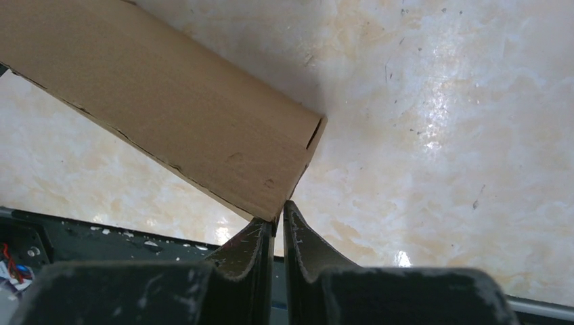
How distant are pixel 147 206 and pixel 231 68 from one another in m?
0.183

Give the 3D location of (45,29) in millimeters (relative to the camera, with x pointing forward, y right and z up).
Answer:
(136, -114, 63)

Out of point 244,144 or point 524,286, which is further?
point 524,286

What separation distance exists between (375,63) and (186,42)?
14.4cm

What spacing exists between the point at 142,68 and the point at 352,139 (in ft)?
0.511

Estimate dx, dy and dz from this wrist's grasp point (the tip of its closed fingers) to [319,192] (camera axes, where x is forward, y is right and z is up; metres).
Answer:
(0.110, 0.032, -0.004)

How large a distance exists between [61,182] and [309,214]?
0.289 m

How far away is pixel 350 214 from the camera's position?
26.0 centimetres

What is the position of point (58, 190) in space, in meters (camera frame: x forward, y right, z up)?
(0.340, -0.269, -0.031)

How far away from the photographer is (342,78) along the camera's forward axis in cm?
21.6

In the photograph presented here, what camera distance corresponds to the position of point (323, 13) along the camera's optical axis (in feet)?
0.662

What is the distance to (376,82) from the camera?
0.212 m

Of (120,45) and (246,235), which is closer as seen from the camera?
(246,235)

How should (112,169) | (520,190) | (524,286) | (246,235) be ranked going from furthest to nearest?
(112,169), (524,286), (520,190), (246,235)

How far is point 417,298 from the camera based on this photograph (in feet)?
0.102

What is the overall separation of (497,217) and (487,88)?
10.4 cm

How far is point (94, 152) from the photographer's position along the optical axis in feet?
0.991

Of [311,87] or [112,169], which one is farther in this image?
[112,169]

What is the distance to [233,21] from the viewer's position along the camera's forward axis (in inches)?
8.58

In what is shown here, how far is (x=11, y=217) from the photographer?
0.375 metres

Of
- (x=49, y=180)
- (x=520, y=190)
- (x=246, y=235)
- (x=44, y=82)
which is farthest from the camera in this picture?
(x=49, y=180)

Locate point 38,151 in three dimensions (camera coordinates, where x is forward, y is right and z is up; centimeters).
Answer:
(32.2, -27.7, 1.5)

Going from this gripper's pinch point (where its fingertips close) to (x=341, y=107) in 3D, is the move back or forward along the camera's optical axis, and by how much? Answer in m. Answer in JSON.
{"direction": "forward", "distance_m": 0.076}

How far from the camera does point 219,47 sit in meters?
0.228

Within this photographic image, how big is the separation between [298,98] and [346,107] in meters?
0.038

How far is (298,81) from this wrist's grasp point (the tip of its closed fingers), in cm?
11.4

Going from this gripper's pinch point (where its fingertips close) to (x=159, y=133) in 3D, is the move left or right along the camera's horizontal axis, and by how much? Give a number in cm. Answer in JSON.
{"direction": "left", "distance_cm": 4.9}
